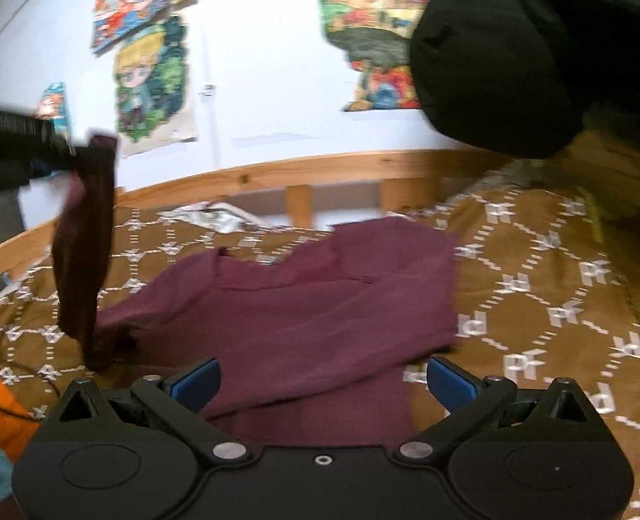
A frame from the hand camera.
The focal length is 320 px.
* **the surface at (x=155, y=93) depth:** 25.4 inches.
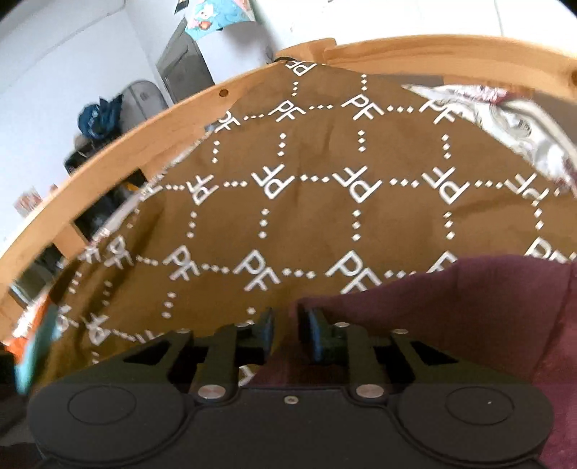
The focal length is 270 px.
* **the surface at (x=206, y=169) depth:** 9.5 inches.
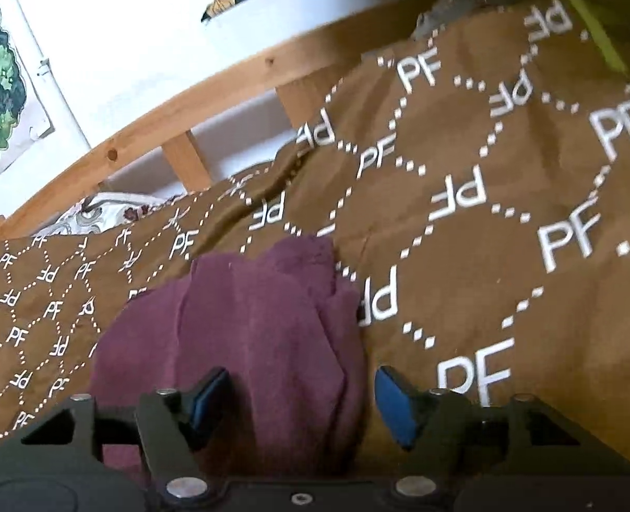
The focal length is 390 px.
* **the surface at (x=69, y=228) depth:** 21.0 inches.
